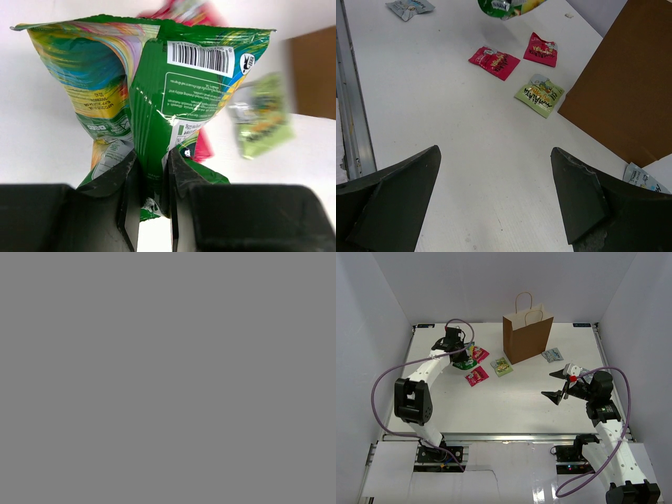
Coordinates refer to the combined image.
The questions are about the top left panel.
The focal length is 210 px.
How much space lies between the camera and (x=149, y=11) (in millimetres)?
235

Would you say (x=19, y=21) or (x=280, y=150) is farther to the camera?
(x=280, y=150)

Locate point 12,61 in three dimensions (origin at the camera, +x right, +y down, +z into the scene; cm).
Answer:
(-16.5, -7.3, 22.1)

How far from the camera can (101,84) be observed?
115 millimetres

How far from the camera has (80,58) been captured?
0.339 feet

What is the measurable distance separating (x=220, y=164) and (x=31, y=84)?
0.857 feet

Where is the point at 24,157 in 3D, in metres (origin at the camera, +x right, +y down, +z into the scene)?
(-0.168, 0.036, 0.245)

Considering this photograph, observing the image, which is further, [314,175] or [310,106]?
[314,175]

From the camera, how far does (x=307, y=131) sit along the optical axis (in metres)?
0.313

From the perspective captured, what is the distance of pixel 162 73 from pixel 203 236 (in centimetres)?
7.6

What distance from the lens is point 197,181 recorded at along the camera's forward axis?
3.10 inches

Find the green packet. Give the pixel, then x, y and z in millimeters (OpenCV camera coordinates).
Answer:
[157, 94], at (-3, -16, 96)

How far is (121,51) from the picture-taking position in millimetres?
97

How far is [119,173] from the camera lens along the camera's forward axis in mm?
93

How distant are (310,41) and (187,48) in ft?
0.837

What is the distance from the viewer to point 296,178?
1.079 feet

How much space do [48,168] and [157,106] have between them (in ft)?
0.713

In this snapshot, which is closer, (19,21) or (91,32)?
(91,32)
